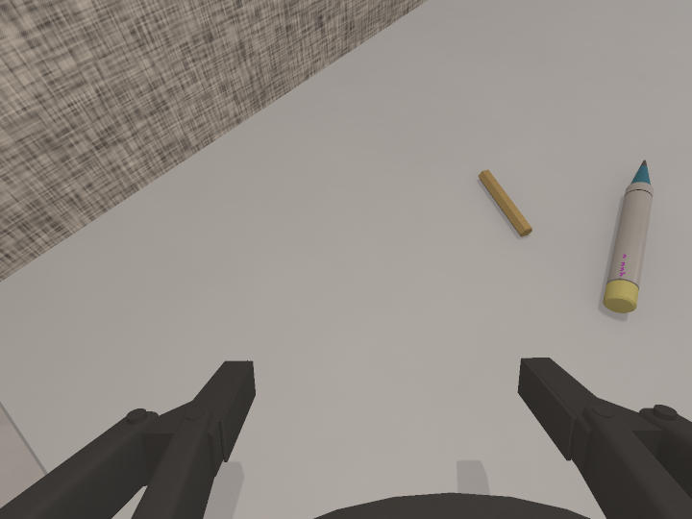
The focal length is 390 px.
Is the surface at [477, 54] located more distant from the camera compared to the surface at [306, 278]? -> yes
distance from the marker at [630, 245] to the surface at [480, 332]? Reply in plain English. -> Around 10.0 cm.
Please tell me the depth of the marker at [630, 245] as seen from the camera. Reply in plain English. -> Looks like 21.7 cm.
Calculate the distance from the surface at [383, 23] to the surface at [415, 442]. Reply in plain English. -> Somewhere around 81.4 cm.
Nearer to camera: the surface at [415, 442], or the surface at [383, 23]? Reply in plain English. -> That would be the surface at [415, 442].
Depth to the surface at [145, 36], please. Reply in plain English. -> I'd estimate 44.5 cm.
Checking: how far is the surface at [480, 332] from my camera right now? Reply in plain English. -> About 20.5 cm from the camera.
